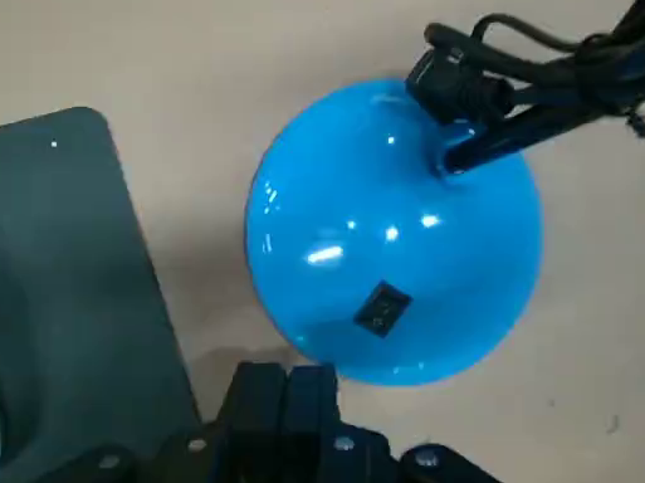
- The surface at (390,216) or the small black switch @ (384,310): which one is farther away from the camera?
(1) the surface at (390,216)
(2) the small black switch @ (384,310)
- (1) the surface at (390,216)
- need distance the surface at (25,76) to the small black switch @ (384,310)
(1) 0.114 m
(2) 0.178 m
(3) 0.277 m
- (2) 0.178 m
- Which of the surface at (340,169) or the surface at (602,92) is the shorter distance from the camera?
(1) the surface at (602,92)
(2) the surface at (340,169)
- (1) the surface at (602,92)
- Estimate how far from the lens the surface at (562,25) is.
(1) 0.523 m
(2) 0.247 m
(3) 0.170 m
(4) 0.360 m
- (2) 0.247 m
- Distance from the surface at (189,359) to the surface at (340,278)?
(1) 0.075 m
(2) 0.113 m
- (1) 0.075 m
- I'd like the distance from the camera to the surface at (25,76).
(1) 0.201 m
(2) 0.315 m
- (1) 0.201 m
